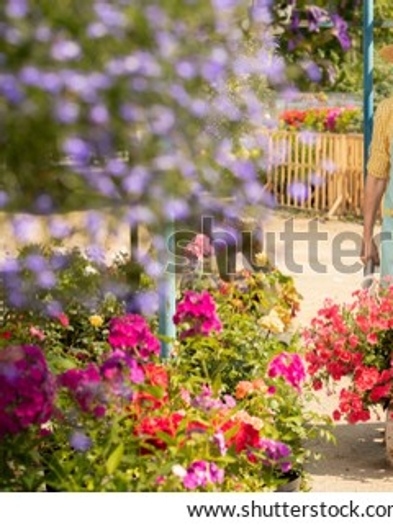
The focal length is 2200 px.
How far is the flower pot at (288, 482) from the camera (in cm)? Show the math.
Opposite edges: (277, 486), (300, 486)
Real size ~ 8.2 cm
Size in the image = 300 - 277 = 23 px
Distance from the camera = focal length * real size / size in the image = 2200 * 8.2 / 23 = 784.3 cm
